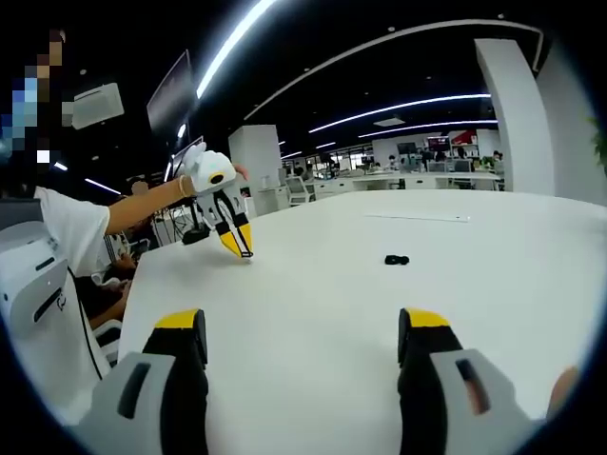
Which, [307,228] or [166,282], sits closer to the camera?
[166,282]

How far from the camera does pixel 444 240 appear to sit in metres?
0.28

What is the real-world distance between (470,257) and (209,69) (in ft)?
10.16

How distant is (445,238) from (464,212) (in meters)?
0.22

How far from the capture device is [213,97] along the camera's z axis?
300.4 cm

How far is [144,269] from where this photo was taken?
0.37m

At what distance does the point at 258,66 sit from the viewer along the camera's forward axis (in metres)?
2.31

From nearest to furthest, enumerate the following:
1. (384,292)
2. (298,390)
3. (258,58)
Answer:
1. (298,390)
2. (384,292)
3. (258,58)

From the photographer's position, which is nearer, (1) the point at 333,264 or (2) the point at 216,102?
(1) the point at 333,264

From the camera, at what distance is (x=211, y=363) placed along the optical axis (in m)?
0.13

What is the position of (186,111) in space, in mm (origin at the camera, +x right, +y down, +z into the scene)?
(-582, -580, 766)

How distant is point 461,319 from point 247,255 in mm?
321

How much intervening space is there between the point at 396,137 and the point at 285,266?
18.079ft

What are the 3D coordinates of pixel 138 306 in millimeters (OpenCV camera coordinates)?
(-247, 119, 210)

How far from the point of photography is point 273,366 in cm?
12.4

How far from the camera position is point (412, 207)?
21.99 inches

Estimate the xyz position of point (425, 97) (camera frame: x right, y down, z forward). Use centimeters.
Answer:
(270.1, -287.8, 316.9)

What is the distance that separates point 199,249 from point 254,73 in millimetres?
3309

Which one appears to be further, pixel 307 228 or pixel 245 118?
pixel 245 118

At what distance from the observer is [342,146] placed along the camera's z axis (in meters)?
5.14

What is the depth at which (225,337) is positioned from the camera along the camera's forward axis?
6.27 inches

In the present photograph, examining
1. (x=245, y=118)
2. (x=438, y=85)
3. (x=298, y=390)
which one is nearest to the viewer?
(x=298, y=390)

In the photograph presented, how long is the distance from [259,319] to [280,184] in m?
4.51
